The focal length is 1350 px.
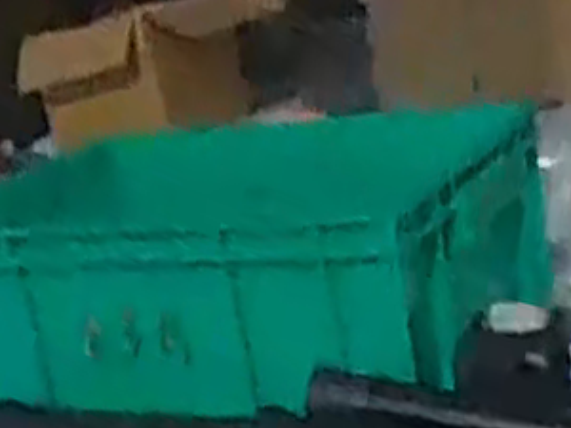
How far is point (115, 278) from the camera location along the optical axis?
897 millimetres

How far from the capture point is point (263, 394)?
2.817ft

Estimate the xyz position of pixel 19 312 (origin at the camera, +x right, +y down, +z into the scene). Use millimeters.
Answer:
(-183, 69, 941)

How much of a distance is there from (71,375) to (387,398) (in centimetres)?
29.4

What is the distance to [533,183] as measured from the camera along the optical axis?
1.03 metres

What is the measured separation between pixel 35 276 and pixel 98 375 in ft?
0.26

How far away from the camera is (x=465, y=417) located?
70.1 cm

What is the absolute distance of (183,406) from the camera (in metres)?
0.89

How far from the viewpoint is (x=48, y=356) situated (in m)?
0.93

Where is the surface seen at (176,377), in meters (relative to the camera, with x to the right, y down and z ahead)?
(-0.071, 0.107, 0.885)

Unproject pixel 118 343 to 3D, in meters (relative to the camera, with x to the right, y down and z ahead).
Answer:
(-0.110, 0.086, 0.903)

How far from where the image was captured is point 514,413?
2.317ft

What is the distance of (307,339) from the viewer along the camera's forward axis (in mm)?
840

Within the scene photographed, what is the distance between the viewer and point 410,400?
71.0 cm
